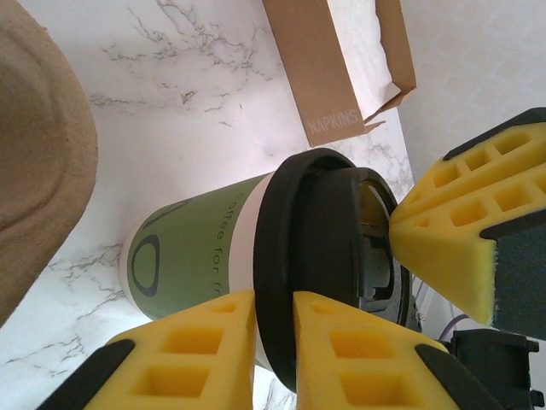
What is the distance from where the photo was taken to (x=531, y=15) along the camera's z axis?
46.2 cm

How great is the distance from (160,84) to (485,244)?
185 millimetres

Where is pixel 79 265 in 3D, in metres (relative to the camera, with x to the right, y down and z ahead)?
(-0.090, 0.029, 0.156)

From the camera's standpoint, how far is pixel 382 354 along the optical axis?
65 mm

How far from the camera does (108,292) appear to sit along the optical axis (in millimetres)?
164

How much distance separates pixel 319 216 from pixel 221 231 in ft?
0.120

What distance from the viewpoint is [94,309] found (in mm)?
158

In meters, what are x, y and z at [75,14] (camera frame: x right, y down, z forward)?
(-0.098, -0.094, 0.165)

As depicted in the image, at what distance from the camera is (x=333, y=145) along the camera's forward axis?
1.171 feet

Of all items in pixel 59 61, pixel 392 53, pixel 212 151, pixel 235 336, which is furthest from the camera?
pixel 392 53

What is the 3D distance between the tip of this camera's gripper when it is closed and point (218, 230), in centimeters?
3.8

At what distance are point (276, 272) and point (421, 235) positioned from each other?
52 mm

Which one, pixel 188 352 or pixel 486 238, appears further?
pixel 486 238

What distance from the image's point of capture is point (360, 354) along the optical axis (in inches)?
2.80

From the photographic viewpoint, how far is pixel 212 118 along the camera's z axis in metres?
0.229

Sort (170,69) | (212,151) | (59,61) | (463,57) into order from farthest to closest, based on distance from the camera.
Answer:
(463,57), (212,151), (170,69), (59,61)

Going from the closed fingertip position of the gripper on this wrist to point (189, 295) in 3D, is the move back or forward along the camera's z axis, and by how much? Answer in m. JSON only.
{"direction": "forward", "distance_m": 0.031}

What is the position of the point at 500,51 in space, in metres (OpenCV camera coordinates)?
(0.342, -0.227, 0.494)

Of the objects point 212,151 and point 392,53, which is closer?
point 212,151

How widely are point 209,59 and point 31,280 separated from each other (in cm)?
19.6

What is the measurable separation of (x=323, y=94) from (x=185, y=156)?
145mm

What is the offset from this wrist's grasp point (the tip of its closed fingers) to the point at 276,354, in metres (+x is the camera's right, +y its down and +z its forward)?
(0.000, 0.014, 0.000)

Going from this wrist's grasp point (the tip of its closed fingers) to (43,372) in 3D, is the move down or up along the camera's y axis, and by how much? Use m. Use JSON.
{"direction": "down", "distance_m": 0.042}

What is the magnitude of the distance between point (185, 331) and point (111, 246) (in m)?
0.117

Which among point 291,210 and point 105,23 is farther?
point 105,23

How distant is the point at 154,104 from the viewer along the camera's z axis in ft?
0.640

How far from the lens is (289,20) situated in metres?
0.278
